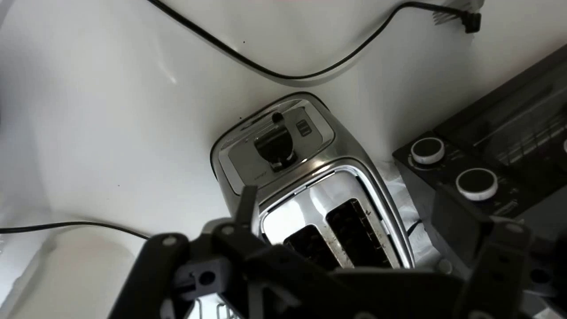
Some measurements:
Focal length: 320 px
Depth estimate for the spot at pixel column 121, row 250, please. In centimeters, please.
Looks like 46.9 cm.
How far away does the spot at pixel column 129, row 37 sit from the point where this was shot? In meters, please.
Its depth is about 0.368 m.
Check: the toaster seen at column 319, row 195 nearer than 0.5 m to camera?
yes
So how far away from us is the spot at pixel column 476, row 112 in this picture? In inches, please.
Roughly 19.7 in.
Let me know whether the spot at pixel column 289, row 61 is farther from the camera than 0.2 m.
yes
